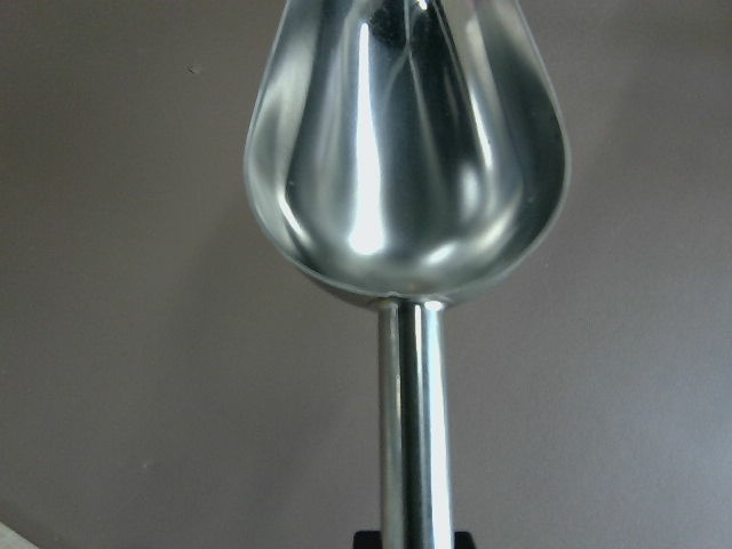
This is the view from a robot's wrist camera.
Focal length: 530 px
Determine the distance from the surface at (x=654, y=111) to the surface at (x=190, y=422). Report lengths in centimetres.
34.3 cm

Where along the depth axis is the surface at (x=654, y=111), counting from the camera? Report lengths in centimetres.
33.8 cm

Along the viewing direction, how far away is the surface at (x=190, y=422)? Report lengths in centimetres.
29.7 cm

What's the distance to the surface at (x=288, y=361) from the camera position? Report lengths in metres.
0.305 m

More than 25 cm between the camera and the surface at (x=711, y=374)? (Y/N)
Y

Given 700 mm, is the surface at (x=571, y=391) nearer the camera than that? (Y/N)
Y

